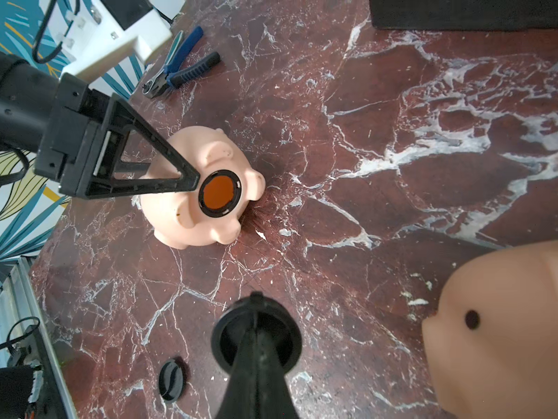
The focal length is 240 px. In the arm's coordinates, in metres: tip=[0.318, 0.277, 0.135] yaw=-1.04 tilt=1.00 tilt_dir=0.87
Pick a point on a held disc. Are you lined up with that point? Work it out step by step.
Held disc: pixel (228, 339)
Where the gripper would land, going straight down: (324, 335)
Gap right in the image ≈ -0.010 m
Gap up in the image ≈ 0.000 m
Image right, in the arm's axes = (cos(yaw), sin(yaw)) = (cos(-1.04), sin(-1.04)) = (0.506, -0.862)
Image up, in the arm's axes = (-sin(yaw), cos(yaw)) = (0.862, 0.506)
Move = gap right × image right + gap up × image up = -0.010 × (0.506, -0.862) + 0.000 × (0.862, 0.506) = (-0.005, 0.009) m
Goal = tip + move = (0.318, 0.277) + (-0.005, 0.009) = (0.313, 0.286) m
Distance to move = √((-0.005)² + 0.009²) = 0.010 m
Lined up (within 0.02 m)? 0.010 < 0.02, so yes
